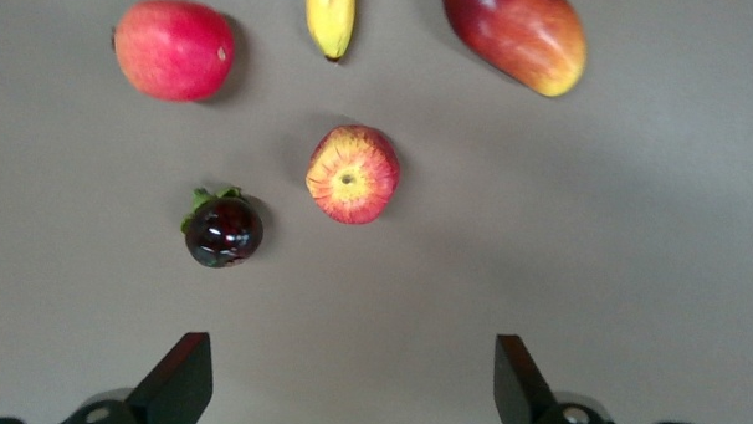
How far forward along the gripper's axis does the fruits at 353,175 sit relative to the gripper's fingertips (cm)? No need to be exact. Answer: 19 cm
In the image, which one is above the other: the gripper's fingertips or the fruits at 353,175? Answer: the fruits at 353,175
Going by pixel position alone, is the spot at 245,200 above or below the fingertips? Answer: above
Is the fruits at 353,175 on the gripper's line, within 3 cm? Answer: no
